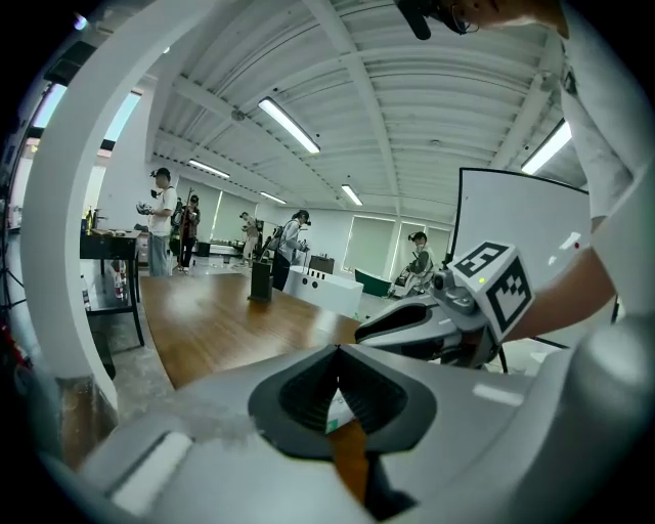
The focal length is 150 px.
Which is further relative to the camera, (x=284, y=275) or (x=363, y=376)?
(x=284, y=275)

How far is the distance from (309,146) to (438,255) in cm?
422.0

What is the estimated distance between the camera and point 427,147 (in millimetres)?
1758

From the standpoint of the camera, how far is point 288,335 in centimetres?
42.2

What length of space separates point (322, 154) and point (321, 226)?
224.7cm

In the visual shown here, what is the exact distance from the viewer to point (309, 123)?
1.84 meters

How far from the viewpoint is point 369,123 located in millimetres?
1659

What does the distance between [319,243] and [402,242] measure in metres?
2.48

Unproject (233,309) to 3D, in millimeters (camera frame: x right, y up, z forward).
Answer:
(-338, -155, 475)

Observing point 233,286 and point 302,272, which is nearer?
point 233,286

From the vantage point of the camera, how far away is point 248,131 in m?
1.87

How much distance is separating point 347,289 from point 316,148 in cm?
218.6

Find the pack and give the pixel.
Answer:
(335,415)

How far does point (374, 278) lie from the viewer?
14.852 ft

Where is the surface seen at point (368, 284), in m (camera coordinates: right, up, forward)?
(1.143, -0.574, 4.577)

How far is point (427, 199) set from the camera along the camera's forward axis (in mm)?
3270

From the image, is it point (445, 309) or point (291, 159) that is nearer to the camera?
point (445, 309)

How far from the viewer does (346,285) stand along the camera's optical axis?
92.61 inches
